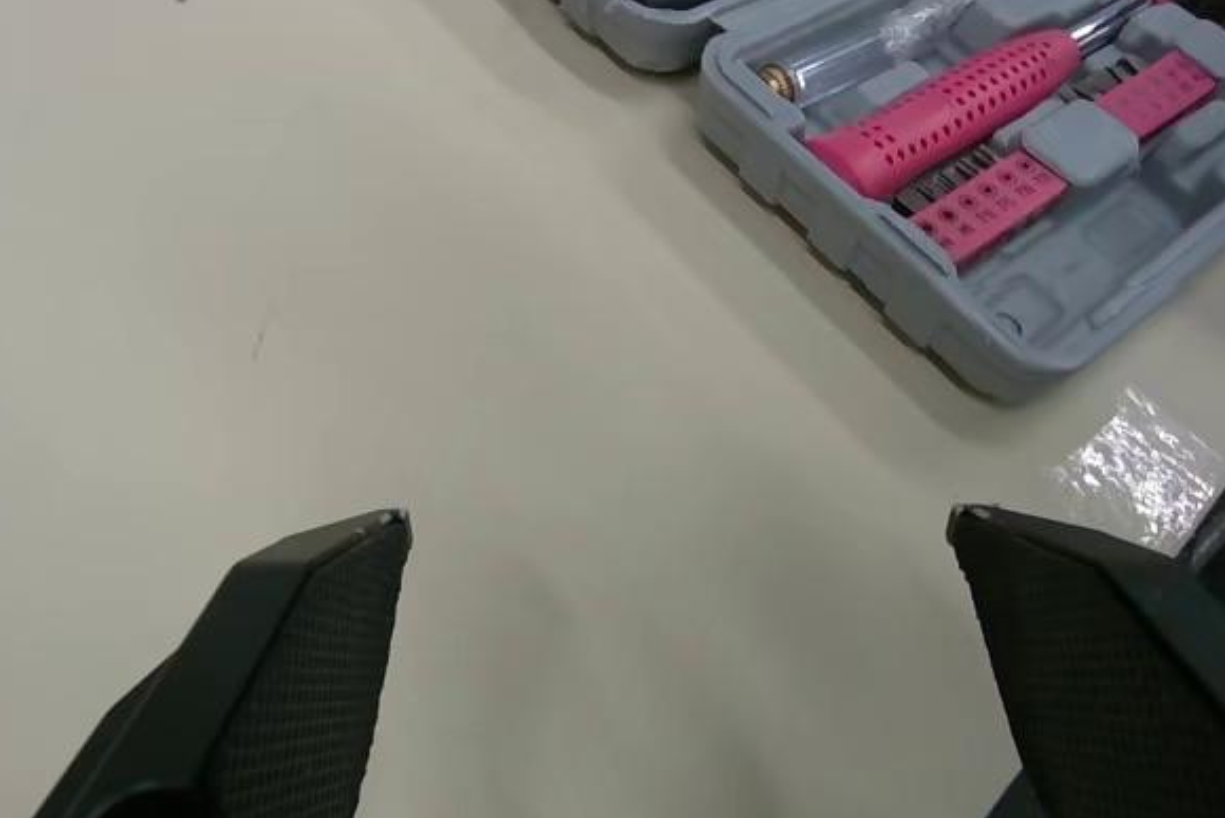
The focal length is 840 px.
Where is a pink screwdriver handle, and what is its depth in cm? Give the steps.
Position in the image: (955, 110)
Endpoints: (935, 79), (969, 147)
Size in the image = √((969 - 935)² + (147 - 79)²) = 76 px
Real size ≈ 2.0 cm
Distance from the camera = focal length · real size / size in the image = 840 · 2.0 / 76 = 22.1 cm
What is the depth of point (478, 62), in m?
0.215
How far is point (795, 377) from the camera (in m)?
0.180
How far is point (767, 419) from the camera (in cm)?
17.4
